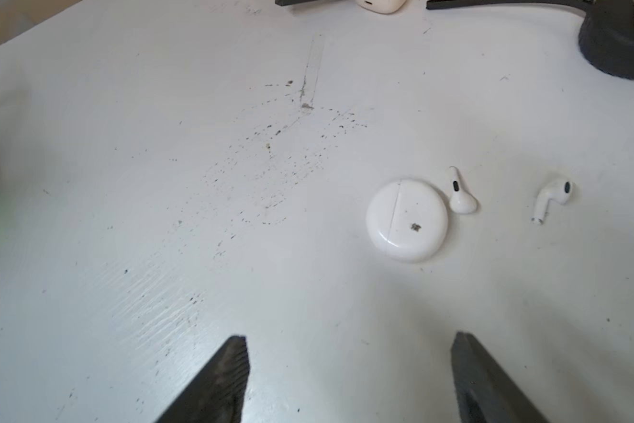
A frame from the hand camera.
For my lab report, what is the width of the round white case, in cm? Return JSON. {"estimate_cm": 4.9}
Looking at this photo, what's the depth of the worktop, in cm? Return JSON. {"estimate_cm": 22.7}
